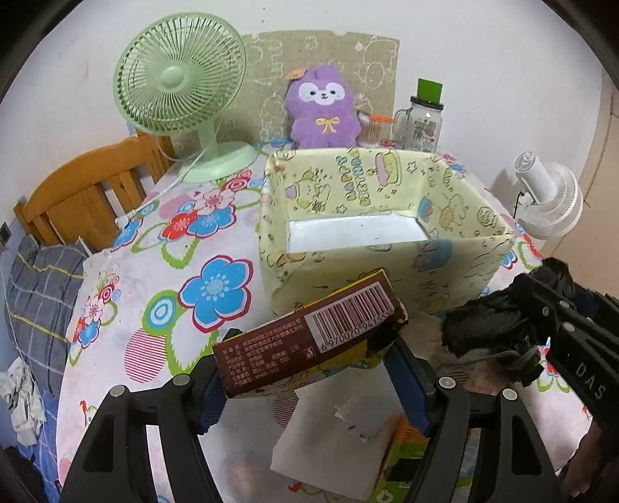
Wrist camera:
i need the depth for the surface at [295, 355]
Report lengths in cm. 7.7 centimetres
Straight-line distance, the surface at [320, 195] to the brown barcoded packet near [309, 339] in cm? 20.6 centimetres
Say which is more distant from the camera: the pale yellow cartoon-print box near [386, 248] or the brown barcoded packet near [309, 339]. The pale yellow cartoon-print box
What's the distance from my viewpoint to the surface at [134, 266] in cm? 25.6 centimetres
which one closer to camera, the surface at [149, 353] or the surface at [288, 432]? The surface at [288, 432]
